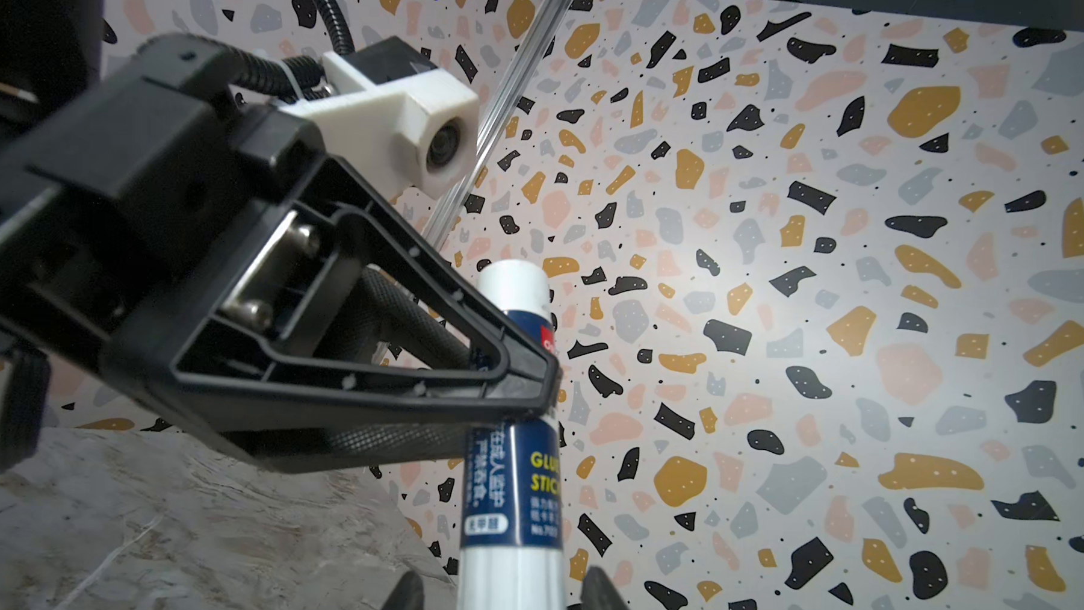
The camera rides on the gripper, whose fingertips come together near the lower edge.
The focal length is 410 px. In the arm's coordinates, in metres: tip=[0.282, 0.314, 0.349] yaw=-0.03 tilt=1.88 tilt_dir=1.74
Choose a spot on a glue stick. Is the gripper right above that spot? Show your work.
Glue stick: at (513, 488)
Going straight down, the gripper lands at: (499, 589)
Gap right in the image ≈ -0.008 m (measured parallel to the ground, though from here the point appears right of the landing spot)
Gap up in the image ≈ 0.001 m
Image right, in the arm's axes = (cos(yaw), sin(yaw)) = (cos(-0.03), sin(-0.03)) = (1.000, -0.030)
Image up, in the arm's axes = (-sin(yaw), cos(yaw)) = (0.030, 1.000)
Move = gap right × image right + gap up × image up = -0.008 × (1.000, -0.030) + 0.001 × (0.030, 1.000) = (-0.008, 0.001) m
Goal = tip + move = (0.282, 0.314) + (-0.008, 0.001) = (0.274, 0.315) m
Length of the move = √((-0.008)² + 0.001²) = 0.008 m
Lined up (within 0.02 m)? 0.008 < 0.02, so yes
